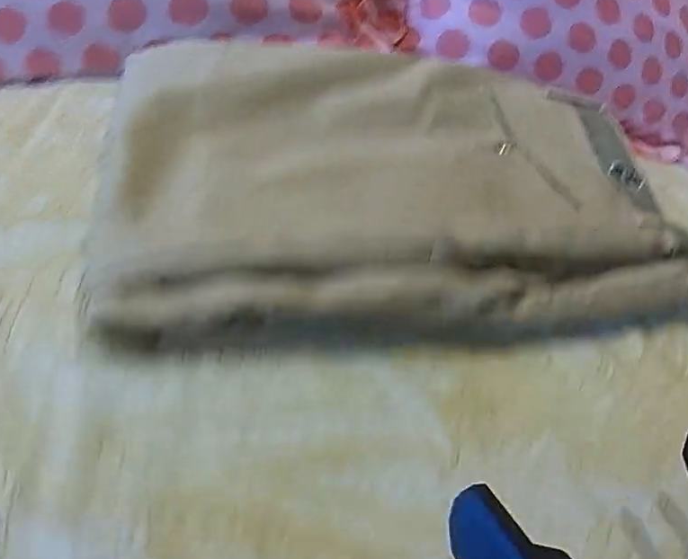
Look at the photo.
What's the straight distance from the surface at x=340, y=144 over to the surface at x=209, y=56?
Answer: 4.0 inches
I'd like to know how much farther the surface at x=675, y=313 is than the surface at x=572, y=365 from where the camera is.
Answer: 1.9 inches
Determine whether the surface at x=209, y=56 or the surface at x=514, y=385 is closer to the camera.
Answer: The surface at x=514, y=385
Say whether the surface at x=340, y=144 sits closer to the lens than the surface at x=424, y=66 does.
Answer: Yes
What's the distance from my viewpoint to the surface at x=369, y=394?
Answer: 6.9 inches
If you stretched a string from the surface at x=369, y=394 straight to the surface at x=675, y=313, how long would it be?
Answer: 7.5 inches
